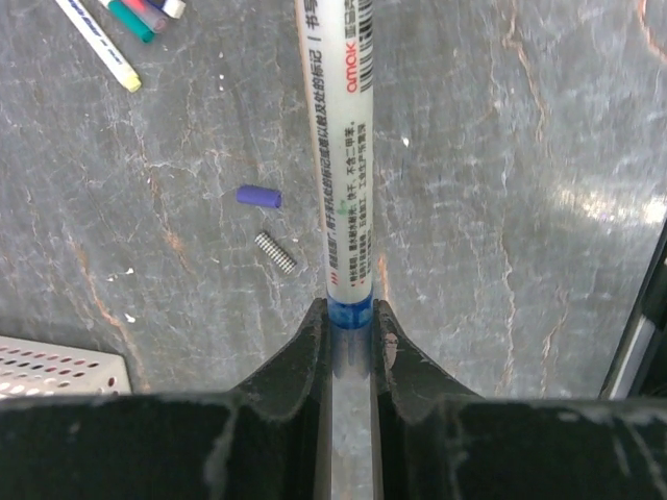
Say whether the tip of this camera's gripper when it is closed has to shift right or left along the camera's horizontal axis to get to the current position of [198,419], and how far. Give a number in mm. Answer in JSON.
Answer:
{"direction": "left", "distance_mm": 17}

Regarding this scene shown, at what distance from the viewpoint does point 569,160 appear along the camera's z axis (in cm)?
25.8

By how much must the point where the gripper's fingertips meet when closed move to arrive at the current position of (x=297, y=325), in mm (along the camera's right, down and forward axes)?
(-34, 40, 208)

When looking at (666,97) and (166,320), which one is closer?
(666,97)

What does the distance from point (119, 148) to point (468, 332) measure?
29.5 cm

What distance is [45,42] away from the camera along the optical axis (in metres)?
0.340

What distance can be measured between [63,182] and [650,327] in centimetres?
44.9

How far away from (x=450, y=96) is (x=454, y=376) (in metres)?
0.198

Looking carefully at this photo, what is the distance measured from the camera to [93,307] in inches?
16.46

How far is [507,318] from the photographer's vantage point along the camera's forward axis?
302 millimetres

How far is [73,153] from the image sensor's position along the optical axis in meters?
0.366

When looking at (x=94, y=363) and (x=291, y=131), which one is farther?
(x=94, y=363)

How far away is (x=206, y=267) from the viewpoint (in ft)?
1.194

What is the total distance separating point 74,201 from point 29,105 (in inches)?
3.11

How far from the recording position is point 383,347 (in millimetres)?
99

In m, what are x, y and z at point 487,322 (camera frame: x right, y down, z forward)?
(0.107, 0.050, 0.307)

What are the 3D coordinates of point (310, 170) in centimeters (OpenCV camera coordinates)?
(-1.5, -5.5, 31.0)

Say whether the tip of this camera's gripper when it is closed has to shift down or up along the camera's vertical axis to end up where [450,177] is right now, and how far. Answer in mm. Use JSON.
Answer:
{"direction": "up", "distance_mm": 65}

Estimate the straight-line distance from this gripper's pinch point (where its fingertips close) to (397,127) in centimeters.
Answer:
16.8

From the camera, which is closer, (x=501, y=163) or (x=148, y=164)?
(x=501, y=163)

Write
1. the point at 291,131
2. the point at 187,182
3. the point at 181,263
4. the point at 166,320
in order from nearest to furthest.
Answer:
the point at 291,131 → the point at 187,182 → the point at 181,263 → the point at 166,320

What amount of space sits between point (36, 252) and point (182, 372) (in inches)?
6.64

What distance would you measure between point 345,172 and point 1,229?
445mm

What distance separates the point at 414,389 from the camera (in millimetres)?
77

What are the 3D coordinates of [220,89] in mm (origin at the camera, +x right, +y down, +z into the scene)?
(-76, -110, 311)

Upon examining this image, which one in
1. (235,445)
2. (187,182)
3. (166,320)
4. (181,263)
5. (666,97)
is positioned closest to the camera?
(235,445)

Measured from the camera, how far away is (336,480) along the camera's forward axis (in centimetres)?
6.5
